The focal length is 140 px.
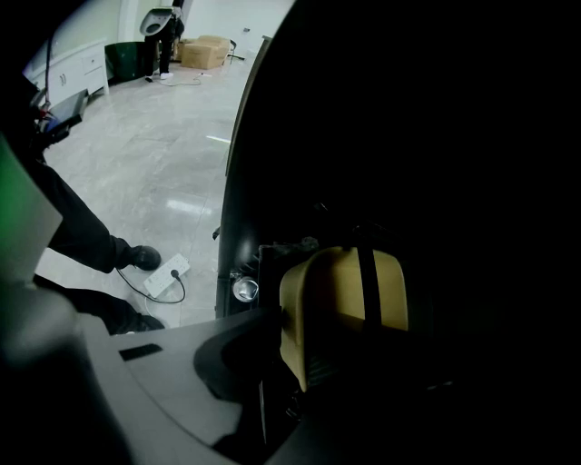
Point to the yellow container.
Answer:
(341, 287)

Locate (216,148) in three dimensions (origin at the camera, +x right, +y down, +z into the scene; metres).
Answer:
(-0.548, -0.679, 0.877)

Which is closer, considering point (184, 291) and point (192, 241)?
point (184, 291)

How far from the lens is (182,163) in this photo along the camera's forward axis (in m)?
0.723

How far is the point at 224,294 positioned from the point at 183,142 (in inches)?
44.29

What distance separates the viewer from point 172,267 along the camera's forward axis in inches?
21.33

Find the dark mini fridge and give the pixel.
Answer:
[427, 135]

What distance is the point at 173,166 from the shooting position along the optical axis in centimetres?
69.3

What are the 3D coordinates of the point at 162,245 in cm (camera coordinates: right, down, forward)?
(-64.0, 4.5, 55.9)

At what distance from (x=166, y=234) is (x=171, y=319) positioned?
424mm

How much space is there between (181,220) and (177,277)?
30.7cm

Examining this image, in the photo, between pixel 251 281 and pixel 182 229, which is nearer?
pixel 251 281

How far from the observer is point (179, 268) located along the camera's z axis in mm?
559

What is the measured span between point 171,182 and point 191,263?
532mm

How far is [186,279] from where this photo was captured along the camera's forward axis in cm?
56.9

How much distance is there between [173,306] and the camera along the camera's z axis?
1.634ft

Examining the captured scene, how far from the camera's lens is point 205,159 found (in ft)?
2.664

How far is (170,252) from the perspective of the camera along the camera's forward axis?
0.568m

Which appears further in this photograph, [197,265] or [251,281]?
[197,265]
